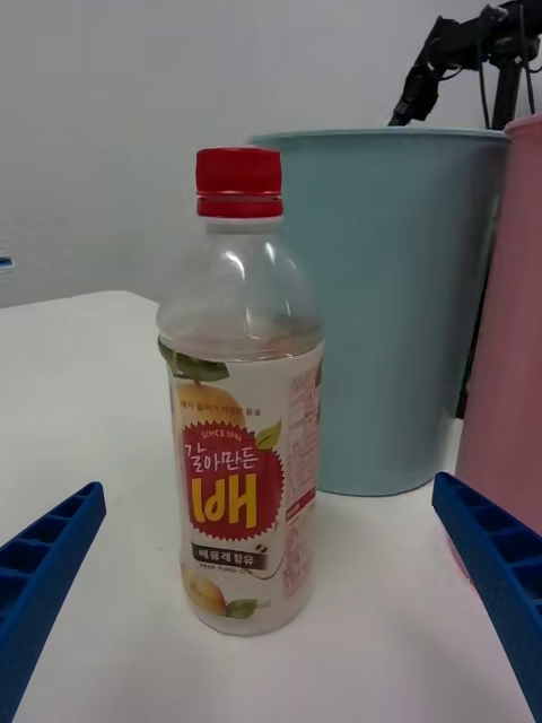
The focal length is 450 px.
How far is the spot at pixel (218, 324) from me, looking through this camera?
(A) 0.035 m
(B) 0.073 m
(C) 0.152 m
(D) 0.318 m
(C) 0.152 m
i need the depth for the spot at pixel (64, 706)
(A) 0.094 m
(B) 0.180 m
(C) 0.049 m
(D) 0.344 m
(B) 0.180 m
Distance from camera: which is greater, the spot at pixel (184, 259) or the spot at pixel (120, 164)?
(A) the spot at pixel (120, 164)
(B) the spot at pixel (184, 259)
(B) the spot at pixel (184, 259)
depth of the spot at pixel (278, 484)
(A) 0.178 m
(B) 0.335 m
(A) 0.178 m
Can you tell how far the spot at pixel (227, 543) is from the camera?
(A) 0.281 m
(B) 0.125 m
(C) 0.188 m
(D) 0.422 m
(C) 0.188 m
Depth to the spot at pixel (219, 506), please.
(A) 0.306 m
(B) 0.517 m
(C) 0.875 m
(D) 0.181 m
(D) 0.181 m
